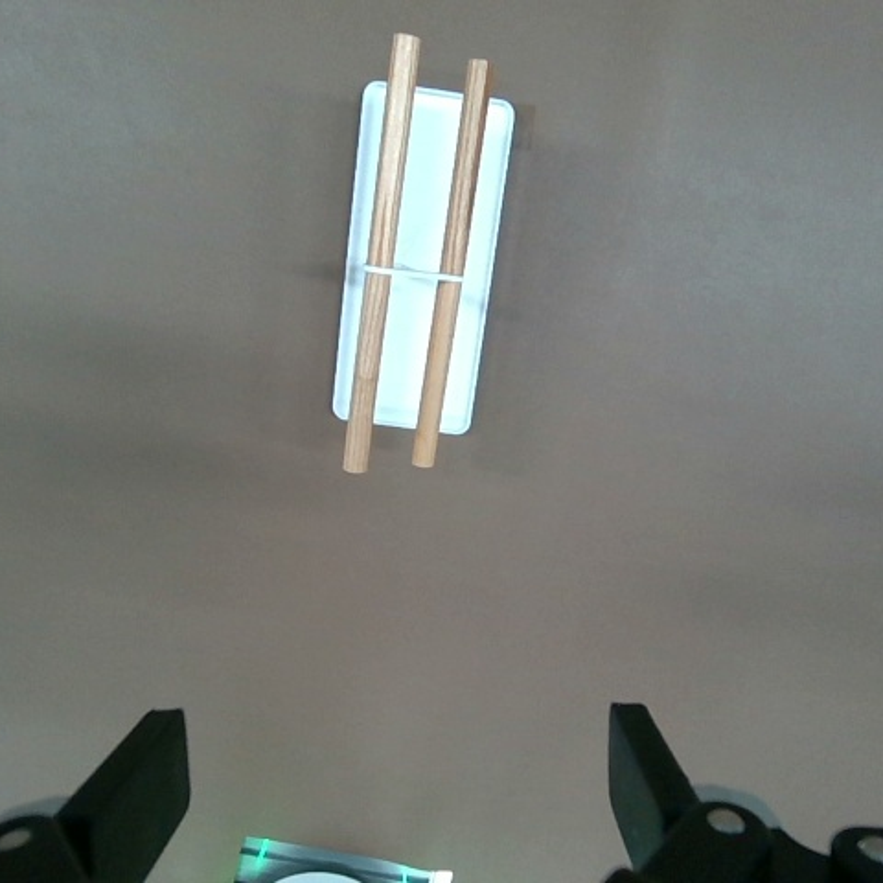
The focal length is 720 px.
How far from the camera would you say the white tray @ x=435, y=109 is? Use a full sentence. As far as I can tell, the white tray @ x=435, y=109 is 49.3 cm from the camera.
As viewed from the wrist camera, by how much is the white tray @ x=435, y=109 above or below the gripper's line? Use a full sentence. In the end effector frame, the vertical misalignment between the approach axis and the white tray @ x=435, y=109 is 26.8 cm up.
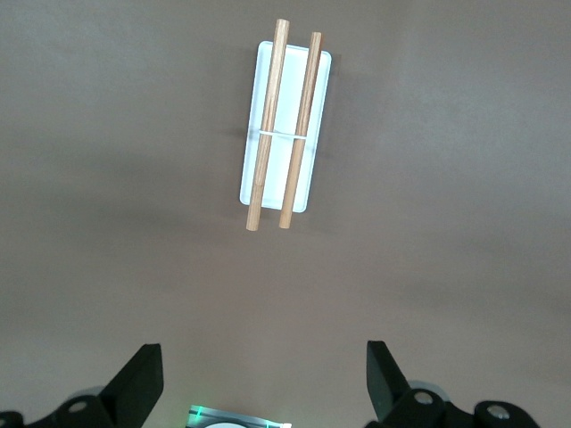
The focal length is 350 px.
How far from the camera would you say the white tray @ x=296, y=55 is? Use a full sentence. As far as I can tell, the white tray @ x=296, y=55 is 49.4 cm from the camera.
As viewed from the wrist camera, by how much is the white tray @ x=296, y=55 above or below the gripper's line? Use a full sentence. In the end effector frame, the vertical misalignment between the approach axis and the white tray @ x=296, y=55 is 26.5 cm up.
